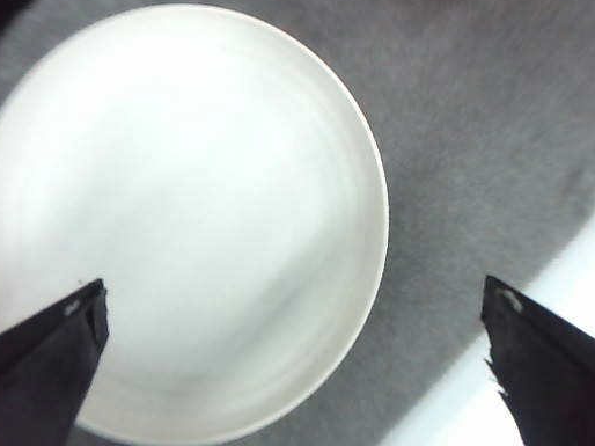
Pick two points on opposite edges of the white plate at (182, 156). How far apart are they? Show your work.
True size ~ 20.2 cm
Edge pixels: (34, 68), (328, 374)
Size in pixels = sqrt((328 - 34)**2 + (374 - 68)**2) = 424 px
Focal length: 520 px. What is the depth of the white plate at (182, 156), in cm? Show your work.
Depth = focal length * true size / size in pixels = 520 * 20.2 / 424 = 24.8 cm
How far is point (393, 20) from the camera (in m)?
0.26
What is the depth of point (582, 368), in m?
0.09
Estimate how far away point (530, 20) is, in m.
0.25
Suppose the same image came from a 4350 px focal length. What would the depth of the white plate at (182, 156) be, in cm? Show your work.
Depth = focal length * true size / size in pixels = 4350 * 20.2 / 424 = 207.2 cm
